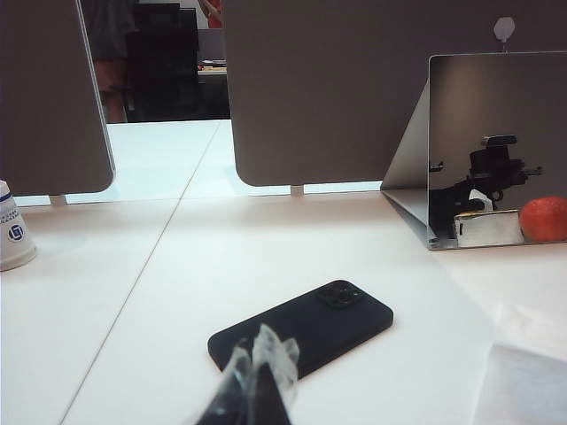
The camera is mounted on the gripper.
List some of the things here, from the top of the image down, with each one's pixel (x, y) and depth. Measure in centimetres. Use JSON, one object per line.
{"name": "white wall hook", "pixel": [504, 27], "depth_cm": 59.2}
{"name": "black office chair", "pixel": [164, 85], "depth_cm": 277.0}
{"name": "gray desk divider", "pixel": [321, 91], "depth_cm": 61.4}
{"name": "rectangular mirror", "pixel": [498, 123], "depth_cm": 48.7}
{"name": "gray desk divider", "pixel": [54, 141], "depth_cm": 62.4}
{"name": "red fruit", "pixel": [544, 219], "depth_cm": 50.7}
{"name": "white paper cup", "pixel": [17, 248], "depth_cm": 49.4}
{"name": "black smartphone", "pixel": [326, 321], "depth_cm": 36.6}
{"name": "clear plastic sheet", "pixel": [525, 382], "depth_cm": 30.5}

